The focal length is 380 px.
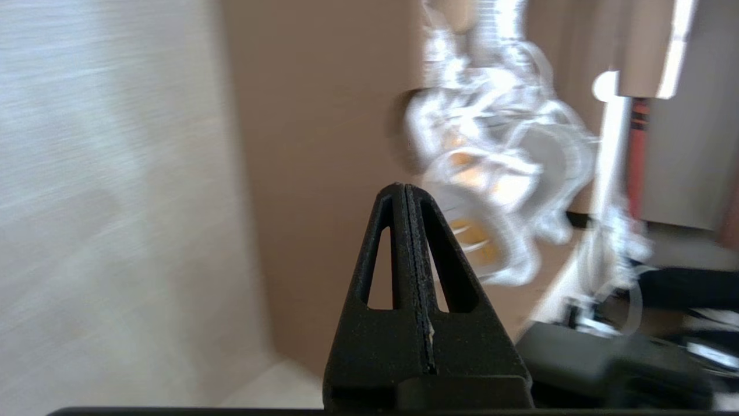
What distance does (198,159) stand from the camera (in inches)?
9.04

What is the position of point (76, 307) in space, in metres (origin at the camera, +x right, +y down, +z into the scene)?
(-0.147, 0.050, 0.187)

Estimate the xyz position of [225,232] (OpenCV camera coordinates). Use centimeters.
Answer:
(-9.4, 1.6, 24.7)

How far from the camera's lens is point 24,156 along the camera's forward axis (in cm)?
16.8

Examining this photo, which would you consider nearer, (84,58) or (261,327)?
(84,58)

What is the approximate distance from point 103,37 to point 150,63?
0.89 inches

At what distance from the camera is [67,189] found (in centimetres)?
18.1

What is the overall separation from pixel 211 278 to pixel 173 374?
61mm

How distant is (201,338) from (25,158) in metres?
0.136

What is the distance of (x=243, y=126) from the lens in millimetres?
223

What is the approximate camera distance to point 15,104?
16.5 cm

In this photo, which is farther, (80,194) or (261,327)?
(261,327)

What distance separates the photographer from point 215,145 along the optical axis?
0.236 metres

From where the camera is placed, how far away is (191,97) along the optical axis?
223 mm

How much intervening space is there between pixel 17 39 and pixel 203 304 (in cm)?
16.1

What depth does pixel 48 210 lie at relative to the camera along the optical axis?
0.578ft

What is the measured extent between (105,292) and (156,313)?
31 millimetres

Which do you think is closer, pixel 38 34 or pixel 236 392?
pixel 38 34

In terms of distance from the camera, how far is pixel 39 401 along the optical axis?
0.588 feet

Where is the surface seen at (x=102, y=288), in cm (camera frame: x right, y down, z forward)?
(-13.9, 4.2, 19.6)

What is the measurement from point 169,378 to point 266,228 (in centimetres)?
10.7
